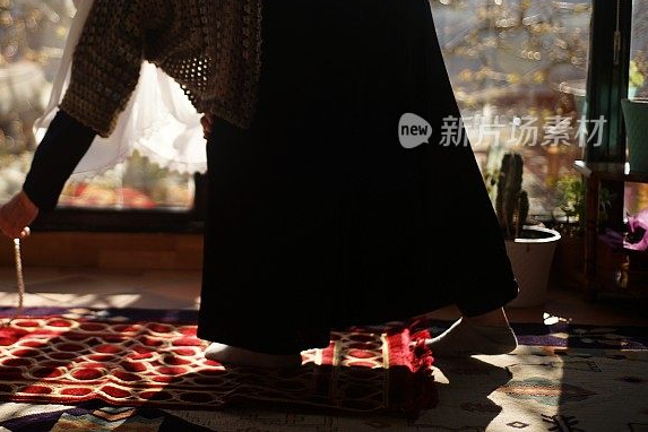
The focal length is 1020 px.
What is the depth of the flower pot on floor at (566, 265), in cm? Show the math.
Edge pixels: (568, 234), (565, 290)
Physical span: about 17.8 cm
Apparent span = sqrt((568 - 565)^2 + (290 - 234)^2) = 56 px
Depth = focal length * physical span / apparent span = 1020 * 17.8 / 56 = 324.2 cm
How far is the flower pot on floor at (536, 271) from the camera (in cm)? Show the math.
Edge pixels: (537, 225), (516, 308)
Physical span: about 24.7 cm
Apparent span = sqrt((537 - 516)^2 + (308 - 225)^2) = 86 px
Depth = focal length * physical span / apparent span = 1020 * 24.7 / 86 = 293.0 cm
